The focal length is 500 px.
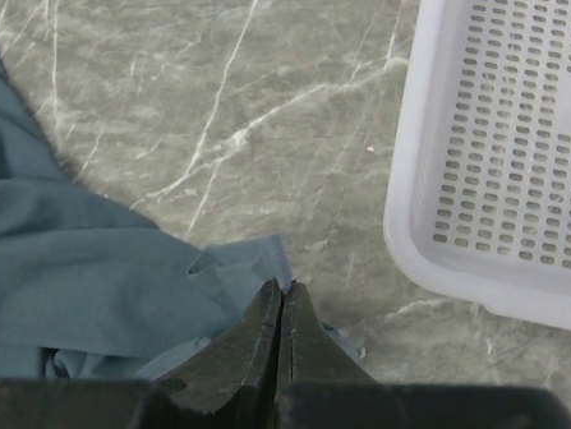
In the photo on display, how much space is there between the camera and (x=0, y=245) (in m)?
0.337

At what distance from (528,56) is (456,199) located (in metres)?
0.130

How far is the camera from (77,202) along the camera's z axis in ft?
1.177

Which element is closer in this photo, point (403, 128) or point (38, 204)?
point (403, 128)

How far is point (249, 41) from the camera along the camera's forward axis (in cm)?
41.1

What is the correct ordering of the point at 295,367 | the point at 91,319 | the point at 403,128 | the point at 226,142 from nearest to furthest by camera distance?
the point at 295,367, the point at 403,128, the point at 91,319, the point at 226,142

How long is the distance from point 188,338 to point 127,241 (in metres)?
0.079

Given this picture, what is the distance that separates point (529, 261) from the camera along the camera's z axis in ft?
1.171

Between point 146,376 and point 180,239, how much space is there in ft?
0.334

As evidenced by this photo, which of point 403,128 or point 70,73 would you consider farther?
point 70,73

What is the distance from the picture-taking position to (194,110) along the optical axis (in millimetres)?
401

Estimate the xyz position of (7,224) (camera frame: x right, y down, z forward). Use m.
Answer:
(-0.186, 0.007, 0.341)

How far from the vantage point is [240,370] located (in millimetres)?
83

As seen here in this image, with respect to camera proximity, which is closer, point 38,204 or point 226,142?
point 38,204

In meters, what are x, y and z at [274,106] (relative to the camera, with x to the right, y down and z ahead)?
(-0.009, -0.084, 0.398)

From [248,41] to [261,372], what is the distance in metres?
0.368

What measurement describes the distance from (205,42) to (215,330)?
9.01 inches

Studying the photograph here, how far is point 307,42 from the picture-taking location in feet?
1.339

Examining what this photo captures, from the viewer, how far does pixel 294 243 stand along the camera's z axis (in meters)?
0.375

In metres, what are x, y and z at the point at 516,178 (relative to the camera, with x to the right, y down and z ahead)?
(0.175, -0.027, 0.374)

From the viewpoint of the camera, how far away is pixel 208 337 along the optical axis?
34.4cm

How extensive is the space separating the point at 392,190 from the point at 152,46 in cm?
25.1

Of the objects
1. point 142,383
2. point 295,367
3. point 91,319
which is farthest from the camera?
point 91,319
